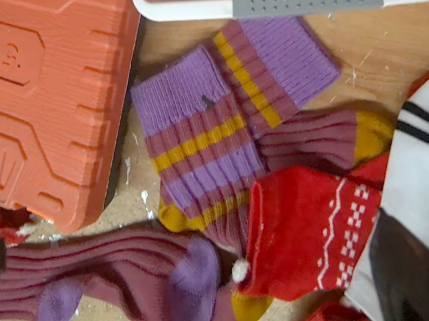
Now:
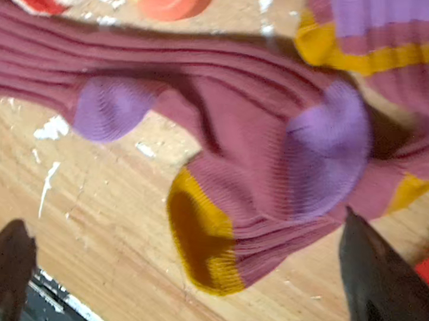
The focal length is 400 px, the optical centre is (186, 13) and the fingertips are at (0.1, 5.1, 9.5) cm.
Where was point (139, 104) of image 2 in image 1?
[74, 295]
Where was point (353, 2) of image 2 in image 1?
[178, 187]
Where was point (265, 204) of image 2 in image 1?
out of view
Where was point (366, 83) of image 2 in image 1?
[207, 234]
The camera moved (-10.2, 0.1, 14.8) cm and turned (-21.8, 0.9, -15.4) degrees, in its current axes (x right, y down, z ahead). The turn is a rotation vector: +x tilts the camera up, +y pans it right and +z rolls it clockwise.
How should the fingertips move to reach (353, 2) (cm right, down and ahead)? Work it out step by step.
In image 1: (178, 187)
Lens distortion: small
With the camera's turn undone = (178, 187) rotated by (21.8, -0.9, 15.4) degrees = (150, 18)
Parallax in x = 150 − 353 = -203 px
Pixels from centre = 150 − 186 = -36 px
Depth = (focal length × move right − pixels from centre × move ahead) ÷ parallax = (400 × (-10.2) − (-36) × 14.8) ÷ (-203) = (-4080 − (-532.8)) ÷ (-203) = -3547.2 ÷ (-203) = 17.5 cm
Right of the camera = (x − centre x) × depth ÷ focal length = (353 − 186) × 17.5 ÷ 400 = 7.3 cm
Down from the camera = (y − centre y) × depth ÷ focal length = (2 − 13) × 17.5 ÷ 400 = -0.5 cm
From the fingertips = (right, down, depth) − fingertips = (7.3, -0.5, 17.5) − (0.1, 5.1, 9.5) = (7.2, -5.6, 8.0) cm
Between the fingers? no
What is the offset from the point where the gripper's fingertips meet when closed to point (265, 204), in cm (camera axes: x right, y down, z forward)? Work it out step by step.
In image 1: out of view, so can't triangulate
Depth by eye ≈ 20.1 cm
Right of the camera ≈ 4.0 cm
Down from the camera ≈ 9.0 cm
From the fingertips = (right, down, depth) − fingertips = (4.0, 9.0, 20.1) − (0.1, 5.1, 9.5) = (3.9, 3.9, 10.6) cm
Between the fingers? no
